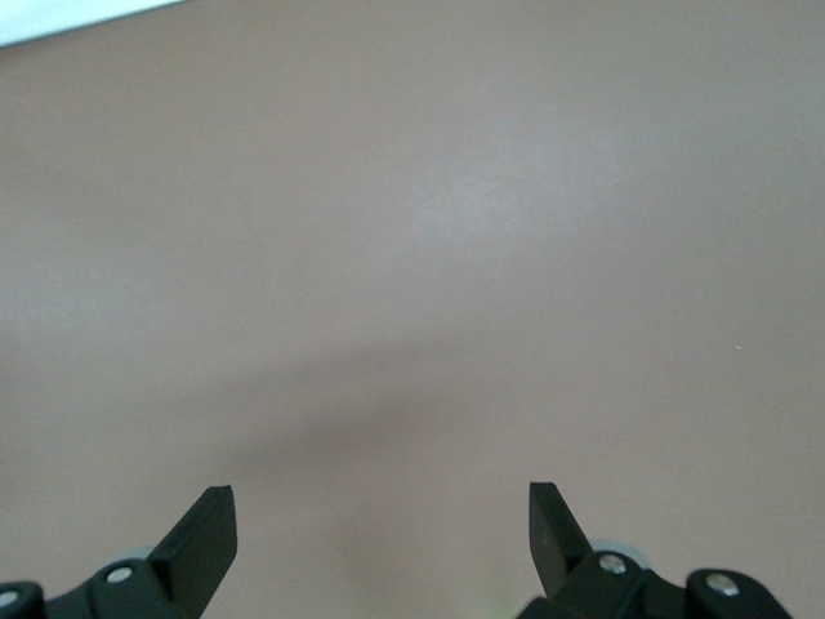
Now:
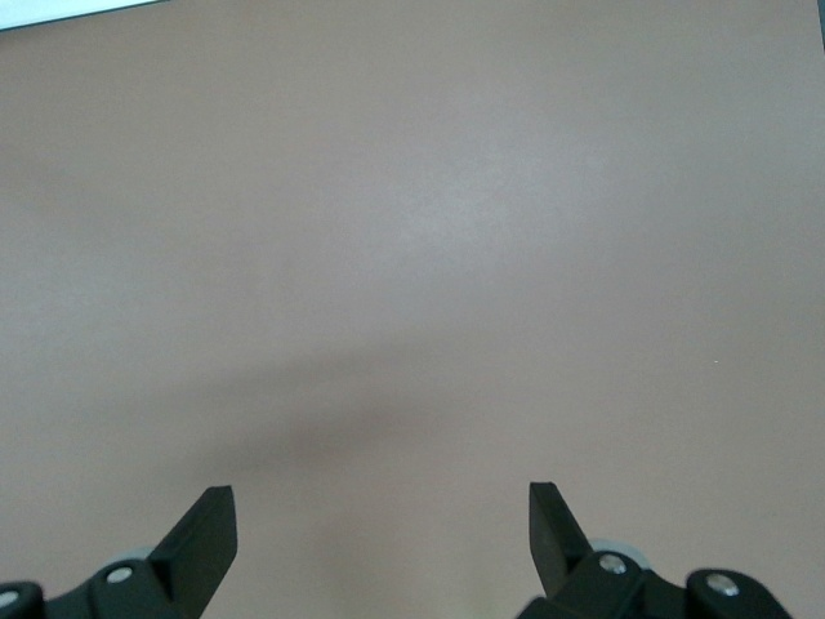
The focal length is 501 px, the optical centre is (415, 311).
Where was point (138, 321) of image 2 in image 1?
[156, 321]
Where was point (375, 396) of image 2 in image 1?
[389, 390]
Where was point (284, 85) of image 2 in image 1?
[290, 82]
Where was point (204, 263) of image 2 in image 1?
[217, 262]
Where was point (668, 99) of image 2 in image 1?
[682, 79]
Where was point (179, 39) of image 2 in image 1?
[187, 41]
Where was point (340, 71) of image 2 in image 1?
[346, 65]
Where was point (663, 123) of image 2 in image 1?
[677, 103]
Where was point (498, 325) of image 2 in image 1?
[511, 316]
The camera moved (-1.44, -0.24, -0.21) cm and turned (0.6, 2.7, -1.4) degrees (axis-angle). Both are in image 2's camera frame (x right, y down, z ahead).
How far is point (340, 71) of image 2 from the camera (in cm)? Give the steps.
Same point in image 1: (346, 65)
Lens distortion: small
Without the rotation = (346, 65) rotated by (-0.6, -2.7, 1.4) degrees = (328, 68)
Parallax in x = 328 - 340 = -12 px
Pixels from centre = 328 - 415 = -87 px
Depth = (focal length * move right - pixels from centre * move ahead) / parallax = (501 * (-1.44) - (-87) * (-0.21)) / (-12) = (-721.44 - 18.27) / (-12) = -739.71 / (-12) = 61.6 cm
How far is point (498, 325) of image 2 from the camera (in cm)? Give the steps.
Same point in image 1: (511, 316)
Lens distortion: small
Without the rotation = (511, 316) rotated by (-0.6, -2.7, 1.4) degrees = (487, 323)
Parallax in x = 487 - 498 = -11 px
Pixels from centre = 487 - 415 = 72 px
Depth = (focal length * move right - pixels from centre * move ahead) / parallax = (501 * (-1.44) - 72 * (-0.21)) / (-11) = (-721.44 - (-15.12)) / (-11) = -706.32 / (-11) = 64.2 cm
